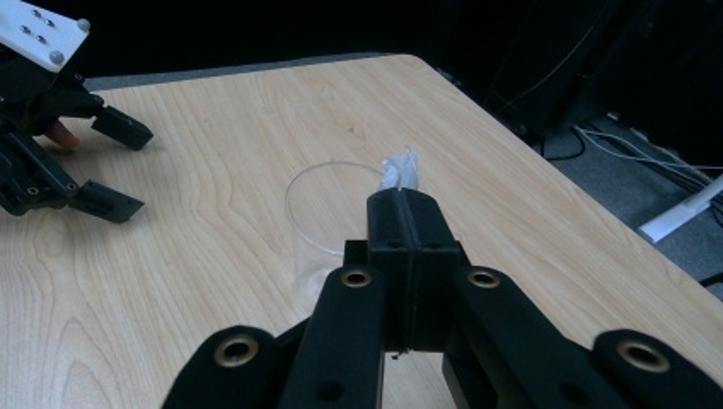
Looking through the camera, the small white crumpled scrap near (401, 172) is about 6 inches away.
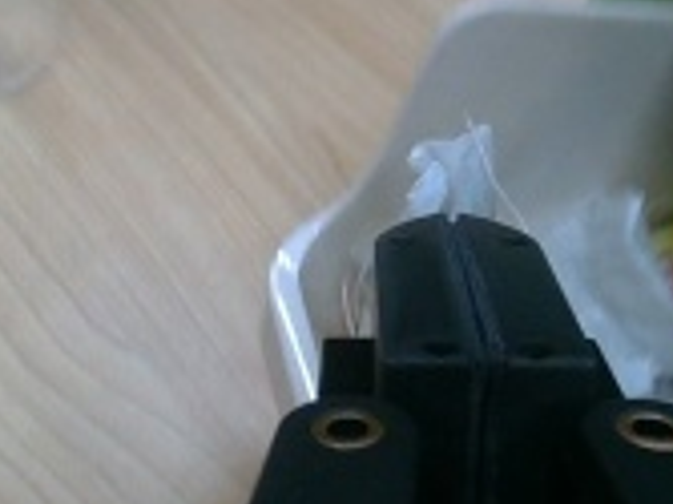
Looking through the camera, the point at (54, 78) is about 11 inches away.
